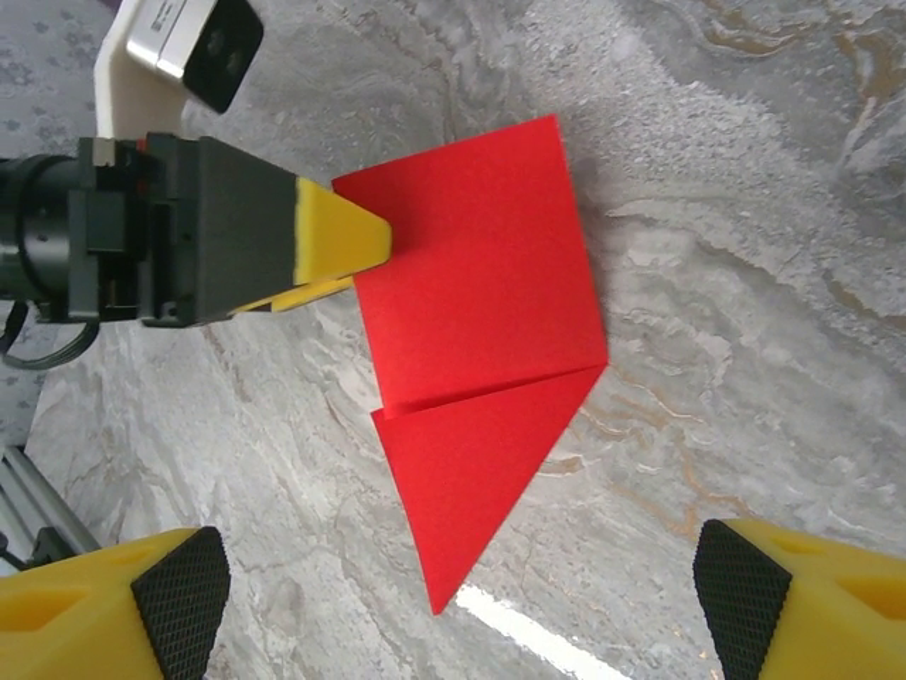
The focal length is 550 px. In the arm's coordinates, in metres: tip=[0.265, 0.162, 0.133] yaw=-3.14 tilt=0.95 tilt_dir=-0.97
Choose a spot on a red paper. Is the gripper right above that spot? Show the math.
Red paper: pixel (483, 312)
Spot straight below the gripper: (682, 524)
Gap right in the picture ≈ -0.056 m
Gap up in the picture ≈ 0.080 m
Picture right, in the arm's axes = (cos(yaw), sin(yaw)) = (cos(-3.14), sin(-3.14)) = (-1.000, -0.002)
Picture up, in the arm's axes = (-sin(yaw), cos(yaw)) = (0.002, -1.000)
Move = gap right * picture right + gap up * picture up = -0.056 * (-1.000, -0.002) + 0.080 * (0.002, -1.000) = (0.056, -0.080) m
Target = tip + move = (0.265, 0.162) + (0.056, -0.080) = (0.321, 0.082) m
Length of the move = sqrt(0.056^2 + (-0.080)^2) = 0.098 m
Lined up (within 0.02 m)? 0.098 >= 0.02, so no
